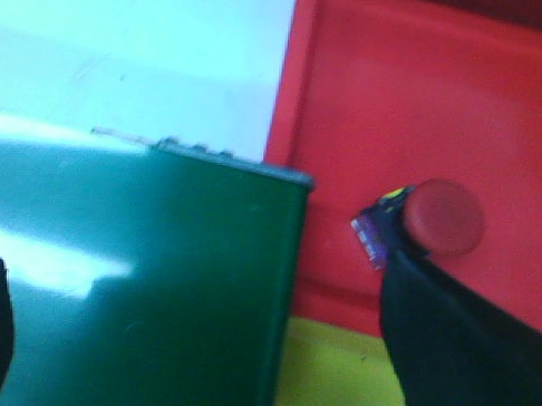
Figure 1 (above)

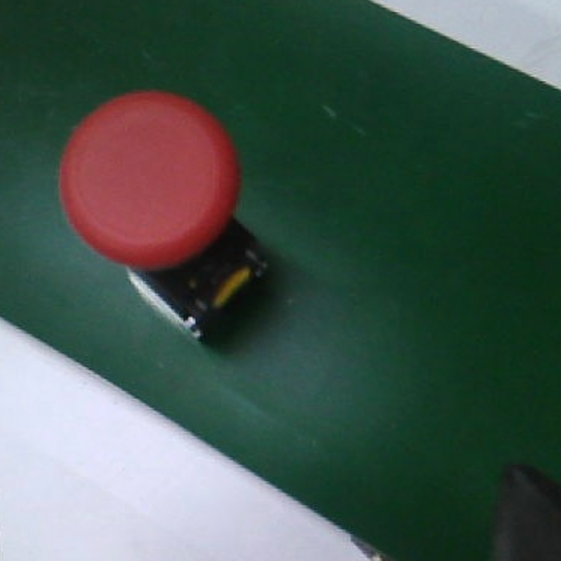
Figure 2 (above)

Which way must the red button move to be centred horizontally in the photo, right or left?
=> right
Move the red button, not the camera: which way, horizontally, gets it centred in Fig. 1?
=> left
